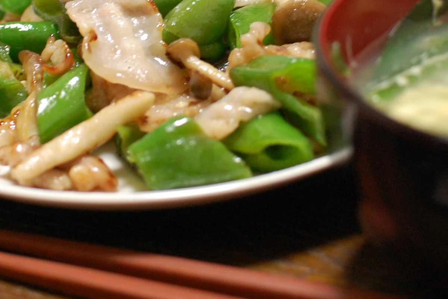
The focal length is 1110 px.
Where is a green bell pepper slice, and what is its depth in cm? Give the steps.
Pixel: (184, 156)
Edge pixels: (128, 149), (249, 167)
Size in pixels = √((249 - 128)² + (167 - 149)²) = 122 px
True size ≈ 4.1 cm
Depth = focal length · true size / size in pixels = 1110 · 4.1 / 122 = 37.3 cm
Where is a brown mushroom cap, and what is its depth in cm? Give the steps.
Pixel: (295, 19)
Edge pixels: (274, 38), (319, 1)
Size in pixels = √((319 - 274)² + (38 - 1)²) = 58 px
True size ≈ 2.2 cm
Depth = focal length · true size / size in pixels = 1110 · 2.2 / 58 = 42.1 cm
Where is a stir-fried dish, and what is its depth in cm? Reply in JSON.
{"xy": [127, 53], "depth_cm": 41.6}
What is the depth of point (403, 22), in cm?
36.8
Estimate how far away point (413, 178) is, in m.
0.308
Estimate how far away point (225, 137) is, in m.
0.384
